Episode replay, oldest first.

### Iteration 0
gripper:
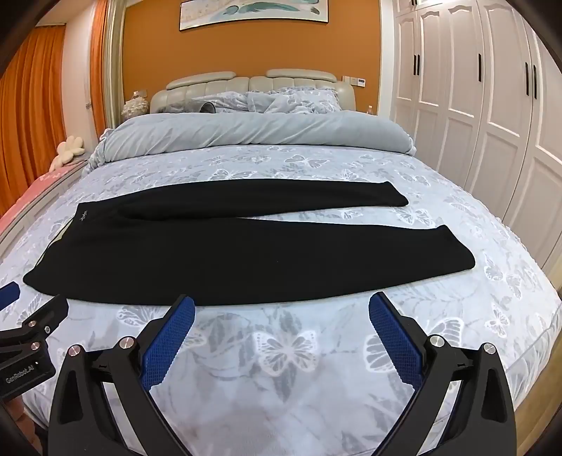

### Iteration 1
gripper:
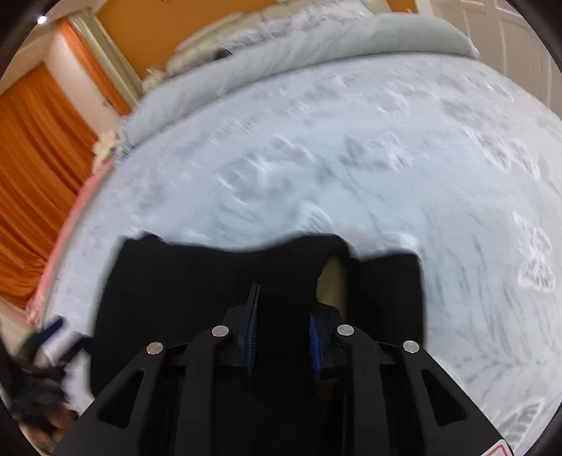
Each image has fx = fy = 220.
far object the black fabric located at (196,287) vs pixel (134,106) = pixel (134,106)
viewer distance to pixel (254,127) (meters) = 0.379
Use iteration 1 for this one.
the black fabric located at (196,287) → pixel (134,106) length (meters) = 2.247
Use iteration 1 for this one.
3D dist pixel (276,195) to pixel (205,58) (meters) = 1.221
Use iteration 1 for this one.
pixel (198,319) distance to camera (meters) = 0.171
